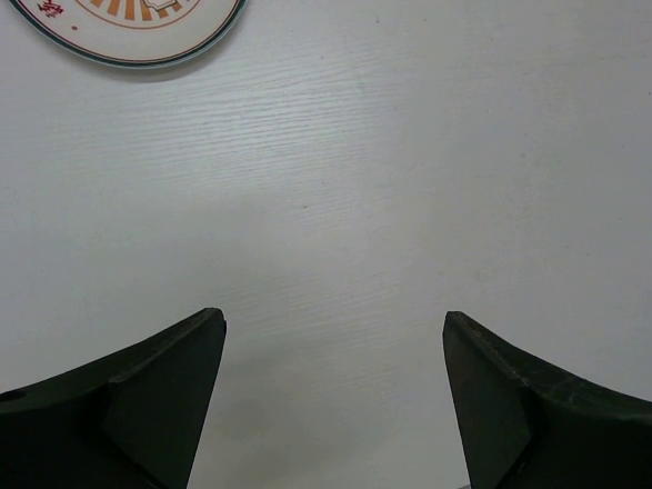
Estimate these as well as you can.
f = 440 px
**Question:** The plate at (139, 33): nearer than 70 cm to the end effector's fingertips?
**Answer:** Yep

